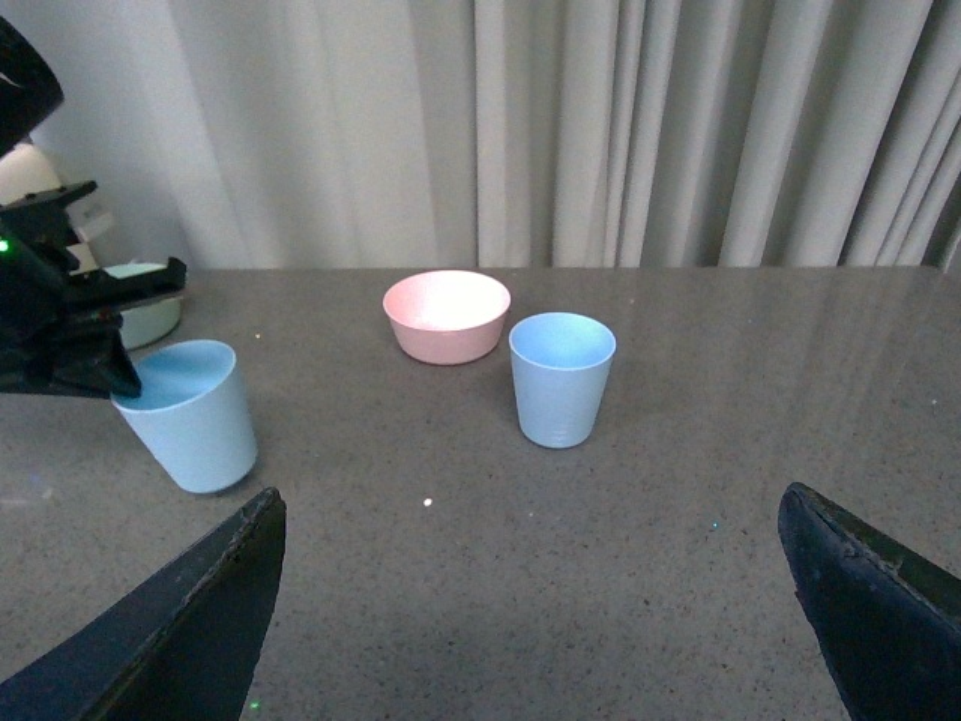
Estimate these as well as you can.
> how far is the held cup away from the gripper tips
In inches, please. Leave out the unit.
12.4
